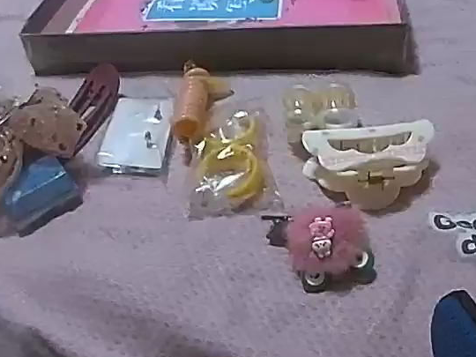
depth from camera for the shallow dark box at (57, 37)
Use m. Around 0.410 m.
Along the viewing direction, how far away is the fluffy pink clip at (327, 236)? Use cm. Maybe 24.7 cm.
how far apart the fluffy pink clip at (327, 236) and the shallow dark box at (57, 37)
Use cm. Around 27.2 cm.
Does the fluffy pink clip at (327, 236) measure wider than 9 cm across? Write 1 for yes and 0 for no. 0
